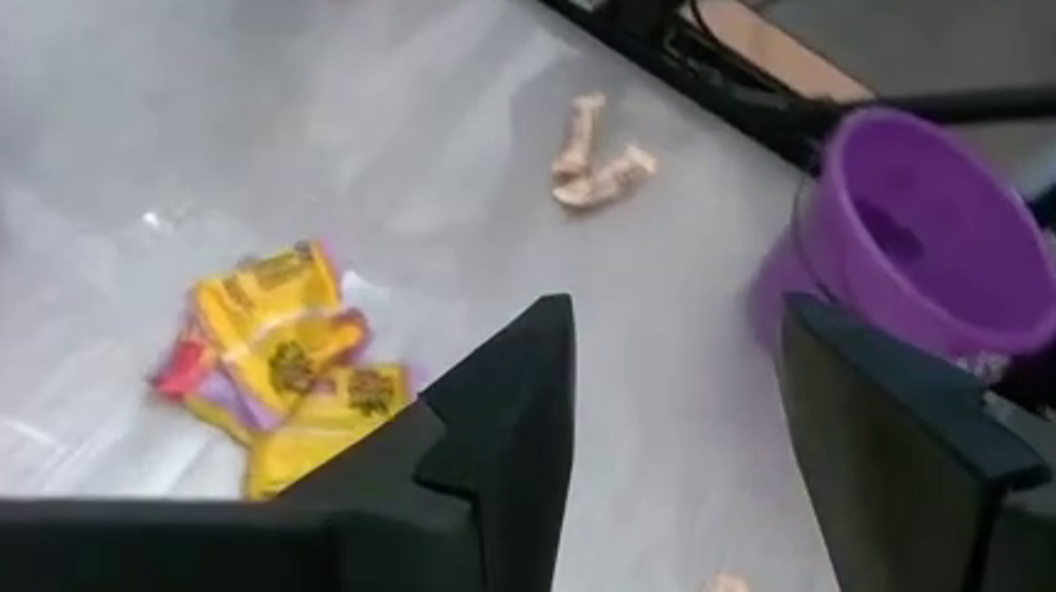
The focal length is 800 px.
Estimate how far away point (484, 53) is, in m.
0.574
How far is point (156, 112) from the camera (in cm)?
43.2
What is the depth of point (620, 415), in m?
0.450
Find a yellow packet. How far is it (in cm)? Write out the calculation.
Position in the image: (358, 395)
Opposite edges: (246, 479), (398, 366)
Span in pixels = √((398 - 246)² + (479 - 366)²) = 189 px
Physical span ≈ 8.2 cm
Distance = focal length · physical span / span in pixels = 800 · 8.2 / 189 = 34.7 cm
